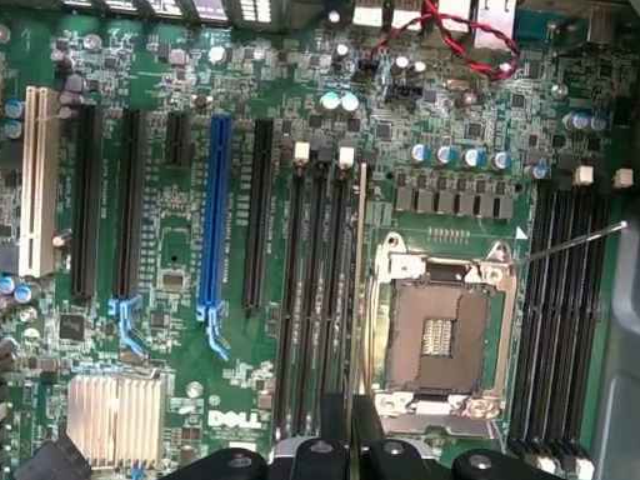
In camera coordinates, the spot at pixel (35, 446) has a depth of 24.8 centimetres.
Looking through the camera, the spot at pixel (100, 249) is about 24.0 centimetres away.
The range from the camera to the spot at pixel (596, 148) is 25.5 centimetres.
